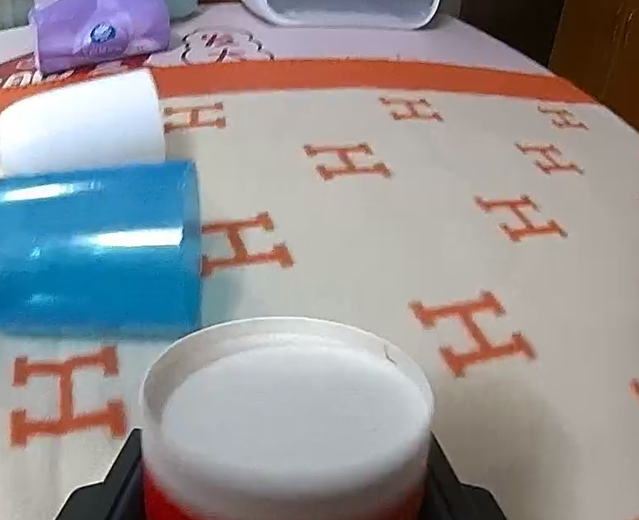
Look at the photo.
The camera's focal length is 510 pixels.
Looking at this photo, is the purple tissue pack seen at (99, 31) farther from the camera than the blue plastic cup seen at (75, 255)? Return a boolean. true
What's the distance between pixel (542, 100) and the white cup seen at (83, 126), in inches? approximately 17.6 inches
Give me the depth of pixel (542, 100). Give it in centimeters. approximately 49.1 centimeters
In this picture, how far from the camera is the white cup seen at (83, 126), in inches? approximately 9.8 inches
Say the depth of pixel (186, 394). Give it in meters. approximately 0.089 meters
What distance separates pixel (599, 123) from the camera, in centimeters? approximately 47.5 centimeters
